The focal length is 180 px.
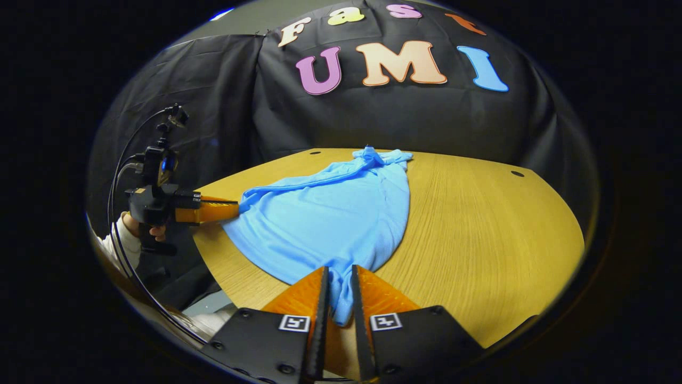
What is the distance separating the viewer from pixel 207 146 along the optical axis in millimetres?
622

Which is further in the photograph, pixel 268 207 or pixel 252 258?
pixel 268 207

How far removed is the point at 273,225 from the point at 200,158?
0.813 m

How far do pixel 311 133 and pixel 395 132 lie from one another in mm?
441

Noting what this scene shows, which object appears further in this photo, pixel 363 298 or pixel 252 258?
pixel 252 258

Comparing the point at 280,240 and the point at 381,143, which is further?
the point at 381,143

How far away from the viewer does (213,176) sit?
28.11 inches

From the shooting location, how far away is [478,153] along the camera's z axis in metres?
0.503

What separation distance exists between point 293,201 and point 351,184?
0.406 feet

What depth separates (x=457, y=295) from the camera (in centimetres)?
9.7

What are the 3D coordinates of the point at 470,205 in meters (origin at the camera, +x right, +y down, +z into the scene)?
(0.212, 0.017, 0.223)

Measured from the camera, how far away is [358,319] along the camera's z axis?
6.6cm

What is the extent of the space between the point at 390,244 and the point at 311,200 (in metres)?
0.175

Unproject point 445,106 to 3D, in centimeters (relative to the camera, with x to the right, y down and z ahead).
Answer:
(39.8, -39.2, 47.9)

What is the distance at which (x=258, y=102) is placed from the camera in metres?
0.831

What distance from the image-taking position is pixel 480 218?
186mm

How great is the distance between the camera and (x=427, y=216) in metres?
0.217

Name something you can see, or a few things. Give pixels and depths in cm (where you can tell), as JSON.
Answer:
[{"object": "shirt", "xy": [330, 224], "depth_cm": 22.7}, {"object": "table", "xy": [480, 229], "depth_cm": 16.6}, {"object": "white sleeve", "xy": [126, 234]}]
